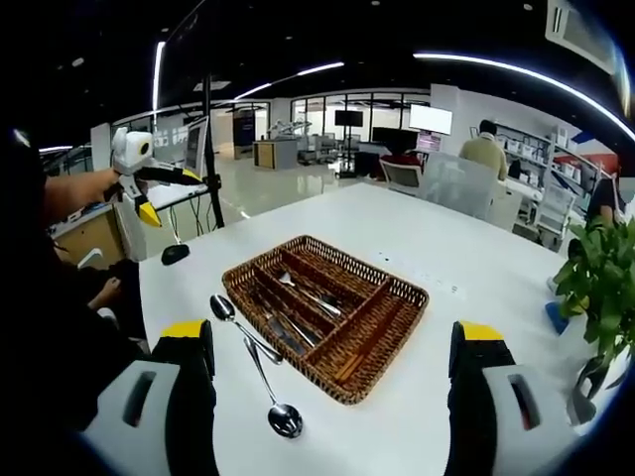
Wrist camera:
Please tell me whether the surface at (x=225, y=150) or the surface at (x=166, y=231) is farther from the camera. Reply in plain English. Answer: Looks like the surface at (x=225, y=150).
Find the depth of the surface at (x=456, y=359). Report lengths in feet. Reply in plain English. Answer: Estimated at 0.2 ft.
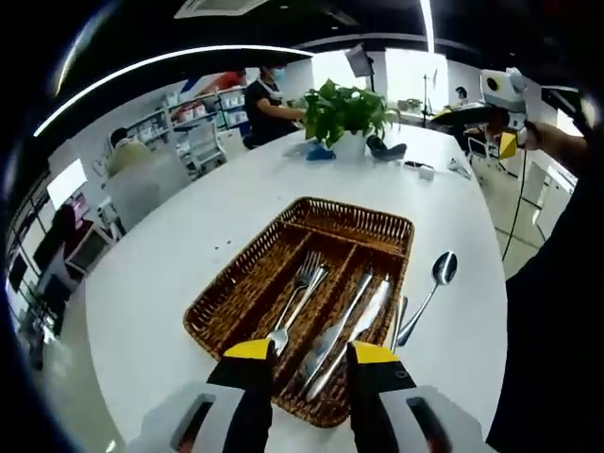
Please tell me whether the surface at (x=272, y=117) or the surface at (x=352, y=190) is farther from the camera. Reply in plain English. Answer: Looks like the surface at (x=272, y=117).
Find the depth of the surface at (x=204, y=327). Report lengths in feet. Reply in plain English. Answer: Estimated at 0.9 ft.
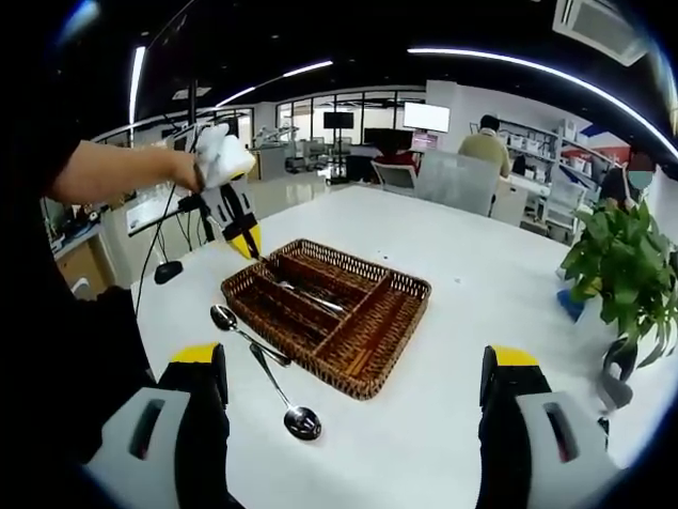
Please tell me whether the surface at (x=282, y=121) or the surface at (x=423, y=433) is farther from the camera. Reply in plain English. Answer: Looks like the surface at (x=282, y=121).
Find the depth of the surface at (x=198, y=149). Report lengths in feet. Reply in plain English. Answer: Estimated at 0.7 ft.
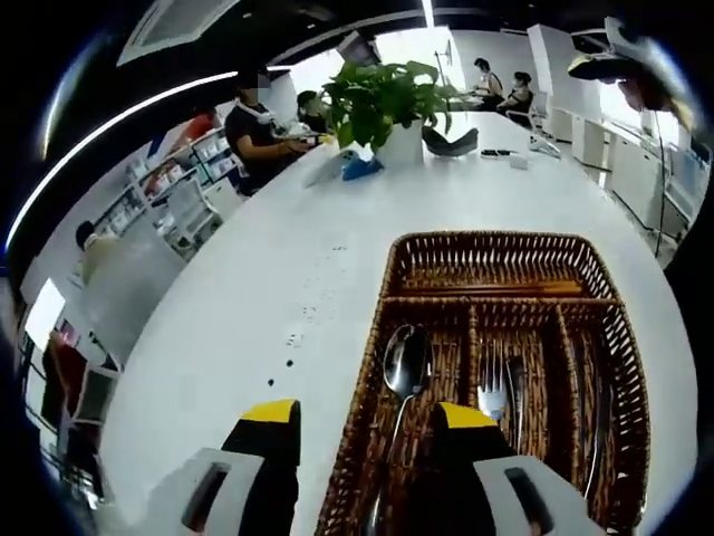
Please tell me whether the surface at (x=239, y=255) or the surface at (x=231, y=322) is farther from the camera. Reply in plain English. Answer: Looks like the surface at (x=239, y=255).
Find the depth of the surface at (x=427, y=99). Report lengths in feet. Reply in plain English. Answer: Estimated at 1.3 ft.
